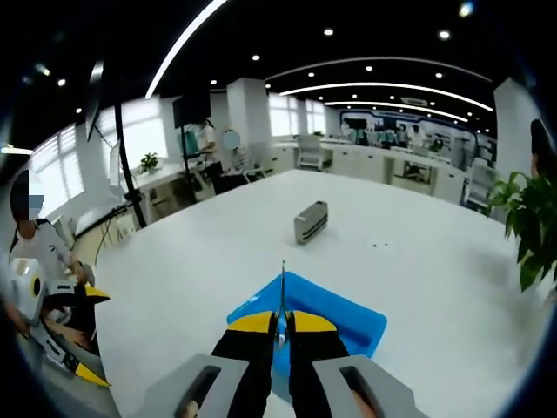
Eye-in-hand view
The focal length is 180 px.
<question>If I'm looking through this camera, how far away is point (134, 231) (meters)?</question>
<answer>Estimated at 0.49 m.</answer>
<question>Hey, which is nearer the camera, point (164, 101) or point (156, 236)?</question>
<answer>Closer: point (156, 236)</answer>
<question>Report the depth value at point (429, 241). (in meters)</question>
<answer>0.37 m, roughly.</answer>
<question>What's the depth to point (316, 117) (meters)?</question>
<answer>It's about 5.68 m away.</answer>
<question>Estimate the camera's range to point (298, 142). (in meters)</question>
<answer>Approximately 2.84 m.</answer>
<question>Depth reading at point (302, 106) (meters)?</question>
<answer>Maybe 5.42 m.</answer>
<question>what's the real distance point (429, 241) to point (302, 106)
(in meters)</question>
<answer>Roughly 6.49 m in a straight line.</answer>
